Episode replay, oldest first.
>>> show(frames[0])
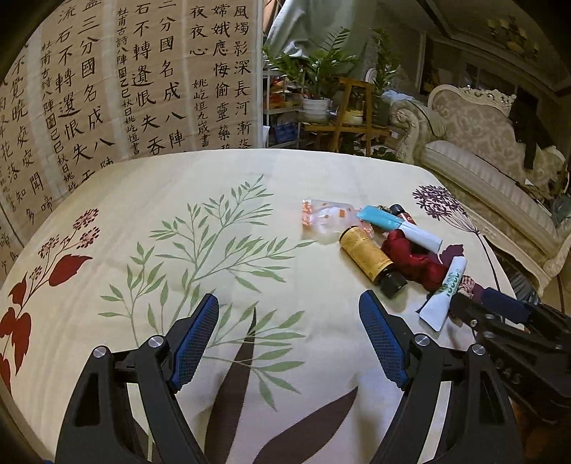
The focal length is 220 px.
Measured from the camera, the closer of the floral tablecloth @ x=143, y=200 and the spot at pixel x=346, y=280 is the spot at pixel x=346, y=280.
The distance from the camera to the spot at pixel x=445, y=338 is 13.0 centimeters.
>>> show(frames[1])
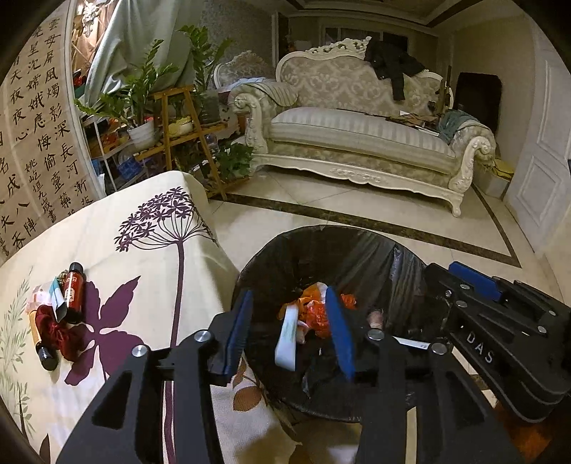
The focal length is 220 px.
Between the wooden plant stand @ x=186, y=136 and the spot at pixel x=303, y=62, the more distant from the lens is the spot at pixel x=303, y=62.
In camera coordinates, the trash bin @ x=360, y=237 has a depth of 33.0 centimeters.
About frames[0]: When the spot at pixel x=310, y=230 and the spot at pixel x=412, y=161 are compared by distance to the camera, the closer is the spot at pixel x=310, y=230.
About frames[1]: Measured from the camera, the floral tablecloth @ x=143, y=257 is 18.3 centimeters away.
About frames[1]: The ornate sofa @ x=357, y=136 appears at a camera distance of 117.5 centimeters.
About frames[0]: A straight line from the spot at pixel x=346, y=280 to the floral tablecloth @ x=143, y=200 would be 28.4 centimeters long.
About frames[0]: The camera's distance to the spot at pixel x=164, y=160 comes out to 36.3 centimeters.
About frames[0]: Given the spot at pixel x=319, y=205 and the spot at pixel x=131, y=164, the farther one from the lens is the spot at pixel x=131, y=164.
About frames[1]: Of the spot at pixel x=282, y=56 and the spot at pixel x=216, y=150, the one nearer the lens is the spot at pixel x=216, y=150.
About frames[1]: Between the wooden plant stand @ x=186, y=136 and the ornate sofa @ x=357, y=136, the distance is 98.3 centimeters.
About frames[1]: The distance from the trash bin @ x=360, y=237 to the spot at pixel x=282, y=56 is 491.4 centimeters.
